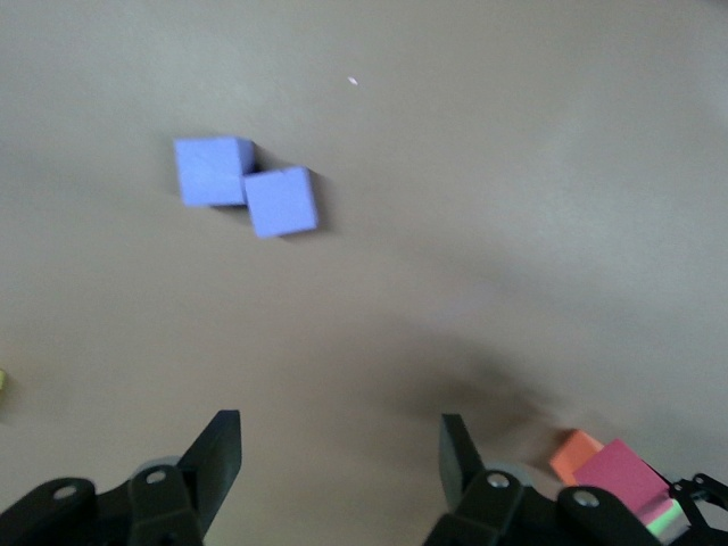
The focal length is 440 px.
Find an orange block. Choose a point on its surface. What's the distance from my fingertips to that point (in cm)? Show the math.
Where the fingertips would meet: at (339, 444), depth ≈ 16.4 cm
Orange block: at (580, 446), depth ≈ 55.1 cm
Forward = object depth - fingertip depth = 55.1 - 16.4 = 38.7 cm
Right of the fingertips ≈ 27.9 cm
Down from the fingertips ≈ 15.0 cm
Total distance = √(forward² + right² + down²) = √(38.7² + 27.9² + 15.0²) = 50.0 cm
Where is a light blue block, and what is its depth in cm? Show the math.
Pixel: (213, 165)
Edge pixels: (179, 173), (253, 169)
Size in pixels = √((253 - 179)² + (173 - 169)²) = 74 px
Physical size ≈ 7.0 cm
Depth = focal length × physical size / size in pixels = 440 × 7.0 / 74 = 41.6 cm
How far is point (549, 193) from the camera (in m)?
0.494
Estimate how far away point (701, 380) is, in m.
0.559
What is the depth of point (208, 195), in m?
0.424
